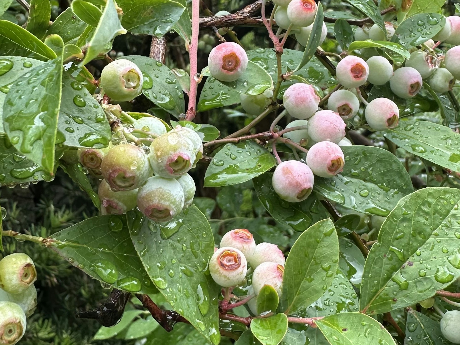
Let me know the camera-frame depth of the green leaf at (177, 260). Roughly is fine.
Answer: 214 mm
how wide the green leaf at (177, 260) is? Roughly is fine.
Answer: 19 mm
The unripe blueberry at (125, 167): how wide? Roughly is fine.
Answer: 12 mm
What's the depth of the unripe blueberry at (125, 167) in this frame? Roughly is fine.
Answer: 196 mm
